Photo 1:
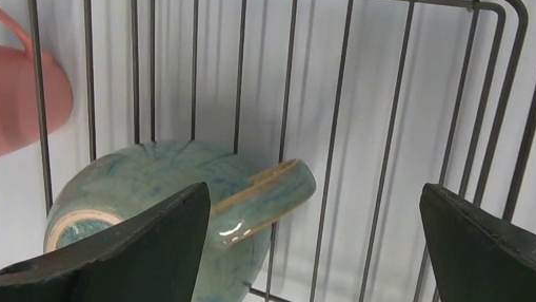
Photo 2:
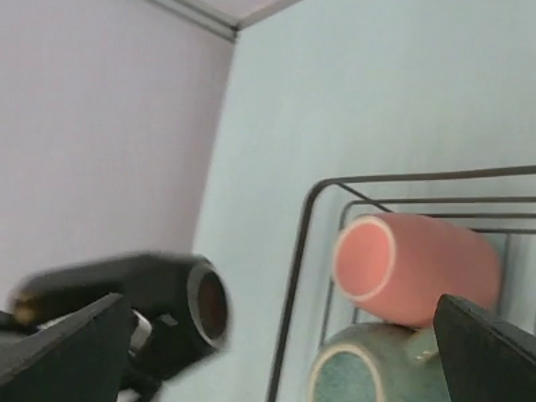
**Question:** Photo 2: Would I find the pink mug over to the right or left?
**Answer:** Right.

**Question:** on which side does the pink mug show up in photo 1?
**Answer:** Left.

